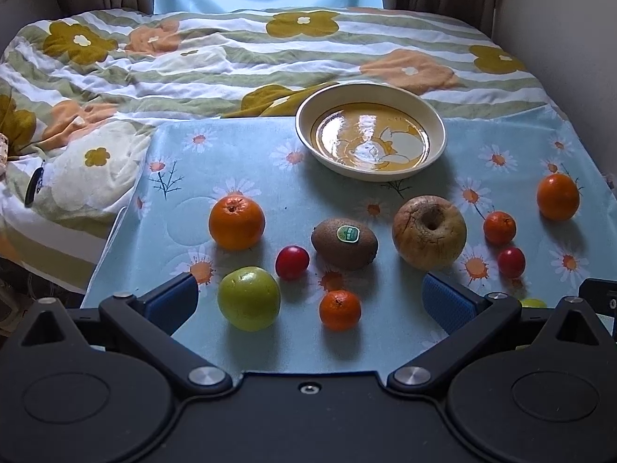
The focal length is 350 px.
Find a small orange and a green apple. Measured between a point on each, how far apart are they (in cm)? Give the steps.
Small orange: at (557, 196), depth ~ 33.8 cm
Green apple: at (249, 300), depth ~ 26.8 cm
Gap in the image plane ~ 35.3 cm
Depth gap = 33.8 - 26.8 = 7.0 cm
Distance = sqrt(gap in the image plane**2 + depth gap**2) = sqrt(35.3**2 + 7.0**2) = 36.0 cm
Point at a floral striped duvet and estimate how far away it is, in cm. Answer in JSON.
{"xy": [80, 90], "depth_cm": 90.7}
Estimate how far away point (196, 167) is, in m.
0.433
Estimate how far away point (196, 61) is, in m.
0.999
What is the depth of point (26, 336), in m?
0.063
